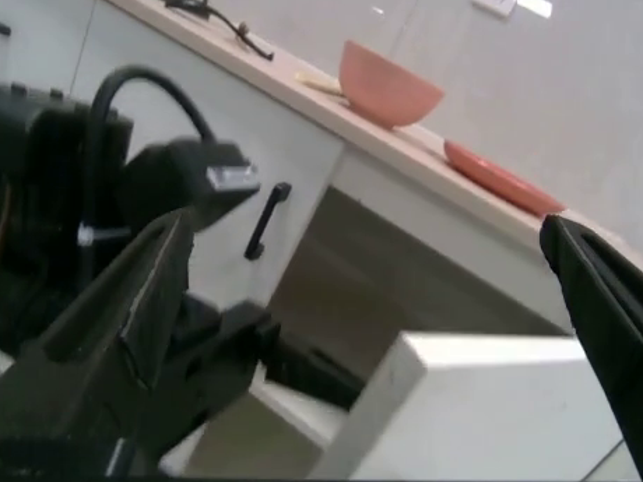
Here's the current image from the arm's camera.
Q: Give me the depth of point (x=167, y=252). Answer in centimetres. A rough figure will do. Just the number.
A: 11
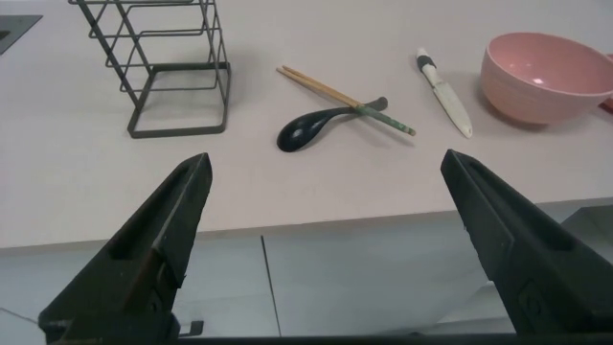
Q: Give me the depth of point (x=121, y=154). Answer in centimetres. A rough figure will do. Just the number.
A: 36
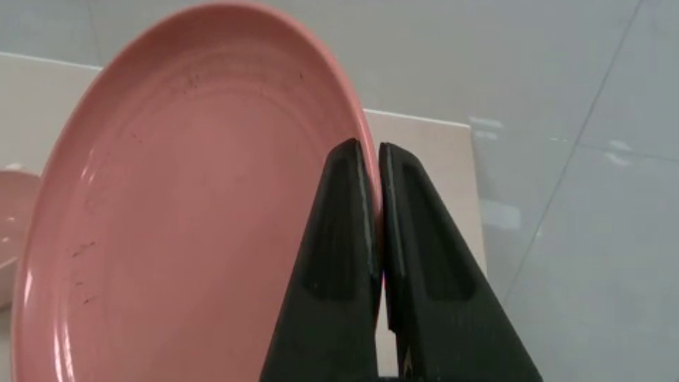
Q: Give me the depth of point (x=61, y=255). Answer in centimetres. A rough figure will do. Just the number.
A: 19
